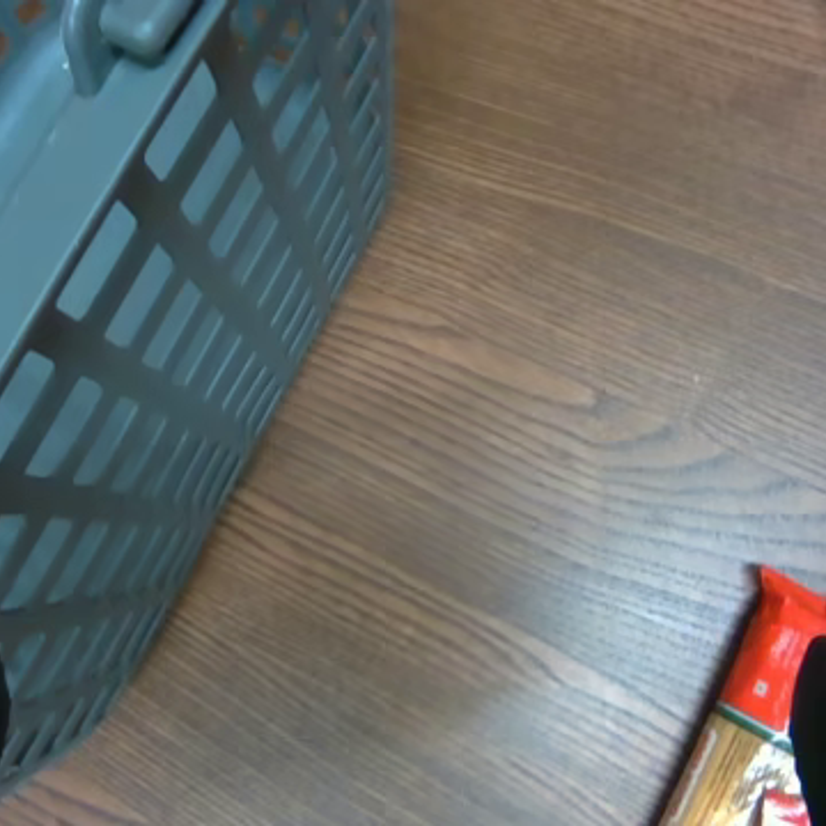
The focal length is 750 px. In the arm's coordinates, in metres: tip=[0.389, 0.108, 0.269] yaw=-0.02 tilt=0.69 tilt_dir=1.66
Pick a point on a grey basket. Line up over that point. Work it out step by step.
Grey basket: pixel (21, 205)
Going straight down, the gripper lands at: (440, 613)
Error right in the picture ≈ -0.070 m
Error up in the picture ≈ 0.081 m
Picture right, in the arm's axes = (cos(yaw), sin(yaw)) = (cos(-0.02), sin(-0.02)) = (1.000, -0.020)
Picture up, in the arm's axes = (-sin(yaw), cos(yaw)) = (0.020, 1.000)
Move = error right × picture right + error up × picture up = -0.070 × (1.000, -0.020) + 0.081 × (0.020, 1.000) = (-0.068, 0.082) m
Target = tip + move = (0.389, 0.108) + (-0.068, 0.082) = (0.321, 0.190) m
Length of the move = √((-0.068)² + 0.082²) = 0.107 m
Lined up already (within 0.02 m)? 0.107 ≥ 0.02, so no
